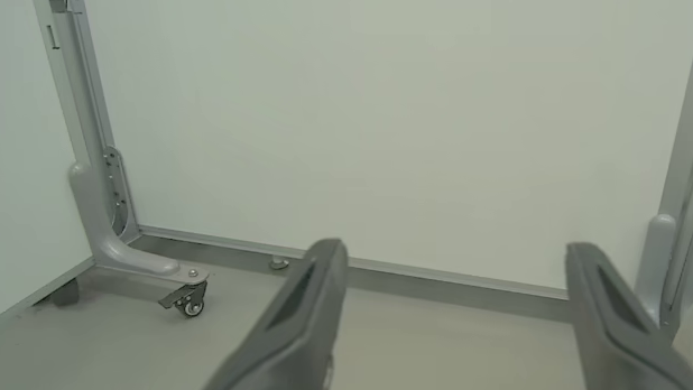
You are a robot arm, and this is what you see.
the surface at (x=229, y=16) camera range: 0.892 metres
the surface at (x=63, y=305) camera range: 1.050 metres
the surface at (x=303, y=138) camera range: 0.929 metres
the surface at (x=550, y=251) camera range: 0.839 metres
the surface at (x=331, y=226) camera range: 0.975 metres
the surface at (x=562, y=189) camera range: 0.794 metres
